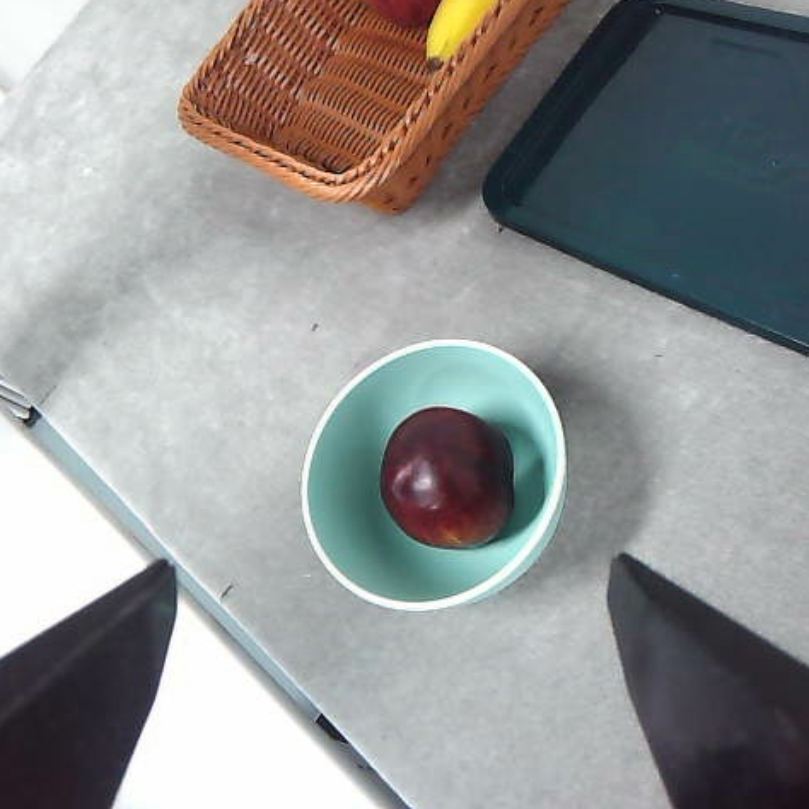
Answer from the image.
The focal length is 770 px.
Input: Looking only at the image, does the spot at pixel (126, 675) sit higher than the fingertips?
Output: No.
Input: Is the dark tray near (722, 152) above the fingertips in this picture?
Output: Yes.
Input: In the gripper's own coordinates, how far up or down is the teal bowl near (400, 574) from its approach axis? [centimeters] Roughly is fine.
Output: You'd move 12 centimeters down.
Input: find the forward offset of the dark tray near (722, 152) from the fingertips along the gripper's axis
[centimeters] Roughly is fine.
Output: Roughly 29 centimeters.
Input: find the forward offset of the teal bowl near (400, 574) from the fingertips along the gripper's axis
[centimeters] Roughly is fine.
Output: Roughly 18 centimeters.
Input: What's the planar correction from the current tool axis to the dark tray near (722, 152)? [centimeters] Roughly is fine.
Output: Shift 16 centimeters right and 5 centimeters up.
